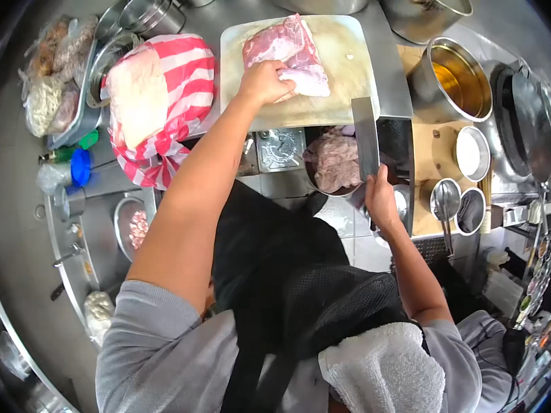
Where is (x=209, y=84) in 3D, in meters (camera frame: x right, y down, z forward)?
(-0.179, -0.330, 0.486)

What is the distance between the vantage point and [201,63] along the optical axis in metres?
0.454

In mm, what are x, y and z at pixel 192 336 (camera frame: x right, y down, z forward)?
(-84, 129, 171)

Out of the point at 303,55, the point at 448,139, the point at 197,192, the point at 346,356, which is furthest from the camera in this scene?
the point at 448,139

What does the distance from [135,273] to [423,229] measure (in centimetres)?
72.6

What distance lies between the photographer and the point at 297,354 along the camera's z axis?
0.556ft

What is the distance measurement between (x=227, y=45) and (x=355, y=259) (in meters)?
1.459

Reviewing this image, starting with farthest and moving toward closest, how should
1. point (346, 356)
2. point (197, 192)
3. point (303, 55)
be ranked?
point (303, 55) > point (197, 192) > point (346, 356)

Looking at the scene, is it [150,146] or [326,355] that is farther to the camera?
[150,146]

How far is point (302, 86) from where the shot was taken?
389 millimetres

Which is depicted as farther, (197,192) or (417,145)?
(417,145)

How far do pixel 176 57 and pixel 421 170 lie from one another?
0.751m

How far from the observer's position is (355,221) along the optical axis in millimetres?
1390

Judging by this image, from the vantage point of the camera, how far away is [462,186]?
50.9 cm

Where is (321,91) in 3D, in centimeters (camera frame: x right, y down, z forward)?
(9.7, -24.5, 39.7)

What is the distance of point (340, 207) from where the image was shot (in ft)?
4.506

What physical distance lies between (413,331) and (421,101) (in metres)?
0.556

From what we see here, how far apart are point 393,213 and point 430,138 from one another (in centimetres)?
34.8

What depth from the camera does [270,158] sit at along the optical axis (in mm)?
1016

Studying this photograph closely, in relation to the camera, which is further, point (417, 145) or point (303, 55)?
point (417, 145)

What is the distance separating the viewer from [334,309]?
0.194 metres

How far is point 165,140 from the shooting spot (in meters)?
0.489

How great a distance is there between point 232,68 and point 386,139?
80.0 centimetres
